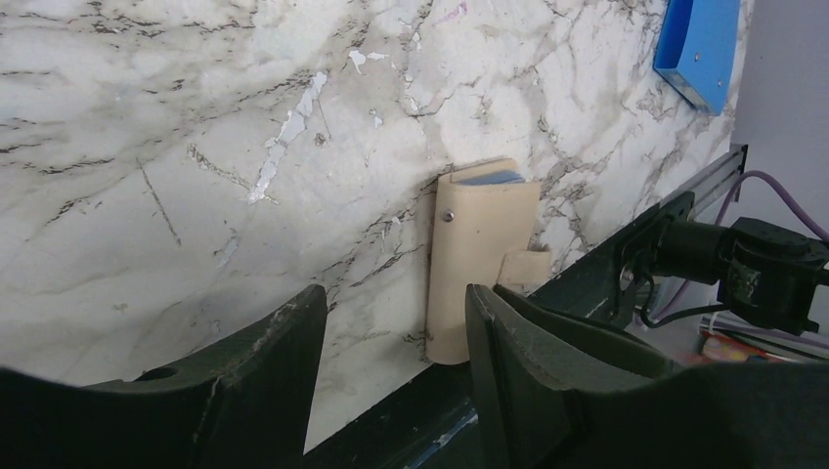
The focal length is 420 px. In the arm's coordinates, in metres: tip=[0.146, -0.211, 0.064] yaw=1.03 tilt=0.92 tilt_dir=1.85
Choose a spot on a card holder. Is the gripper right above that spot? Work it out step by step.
Card holder: pixel (485, 214)
Going straight down, the gripper lands at: (319, 259)
Error right in the image ≈ 0.085 m
Error up in the image ≈ 0.012 m
Image right, in the arm's axes = (cos(yaw), sin(yaw)) = (cos(1.03), sin(1.03)) = (0.515, 0.857)
Image up, in the arm's axes = (-sin(yaw), cos(yaw)) = (-0.857, 0.515)
Move = error right · image right + error up · image up = 0.085 · (0.515, 0.857) + 0.012 · (-0.857, 0.515) = (0.033, 0.079) m
New position = tip + move = (0.146, -0.211) + (0.033, 0.079) = (0.179, -0.132) m
Distance to move = √(0.033² + 0.079²) = 0.086 m
Lined up (within 0.02 m)? 0.086 ≥ 0.02, so no
